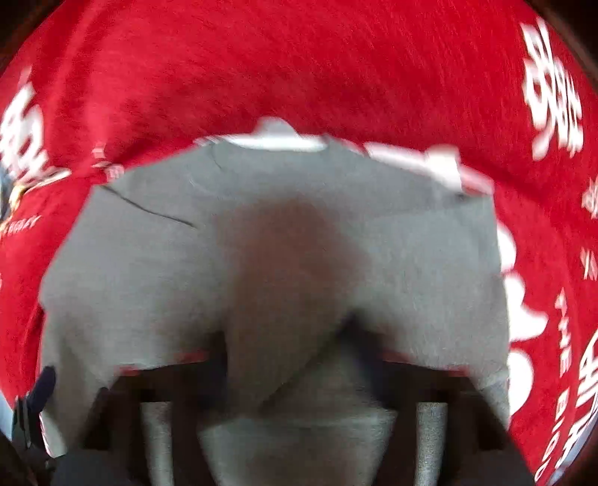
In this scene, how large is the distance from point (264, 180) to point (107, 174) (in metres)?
0.262

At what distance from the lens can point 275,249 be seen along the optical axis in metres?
0.154

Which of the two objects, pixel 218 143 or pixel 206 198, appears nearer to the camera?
pixel 206 198

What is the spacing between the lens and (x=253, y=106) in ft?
0.587

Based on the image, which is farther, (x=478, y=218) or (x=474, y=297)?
(x=478, y=218)

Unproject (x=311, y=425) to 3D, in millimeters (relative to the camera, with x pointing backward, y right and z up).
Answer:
(-95, 9, -89)

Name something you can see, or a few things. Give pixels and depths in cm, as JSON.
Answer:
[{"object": "red cloth", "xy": [299, 67], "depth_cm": 13.8}, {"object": "grey garment", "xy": [261, 243], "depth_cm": 15.8}]

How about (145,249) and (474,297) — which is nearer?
(474,297)

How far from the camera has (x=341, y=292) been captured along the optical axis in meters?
0.134

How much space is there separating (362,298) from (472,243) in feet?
0.377

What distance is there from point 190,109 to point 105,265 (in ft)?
0.543

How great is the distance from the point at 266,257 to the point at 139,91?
21.4 cm

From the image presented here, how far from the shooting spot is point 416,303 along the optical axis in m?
0.129

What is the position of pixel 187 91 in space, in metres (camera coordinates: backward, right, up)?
(-0.157, -0.097, 0.149)

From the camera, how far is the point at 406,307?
0.420 ft

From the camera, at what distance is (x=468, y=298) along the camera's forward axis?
128 millimetres

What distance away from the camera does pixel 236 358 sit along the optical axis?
0.115 metres

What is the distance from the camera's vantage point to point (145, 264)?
0.152 meters
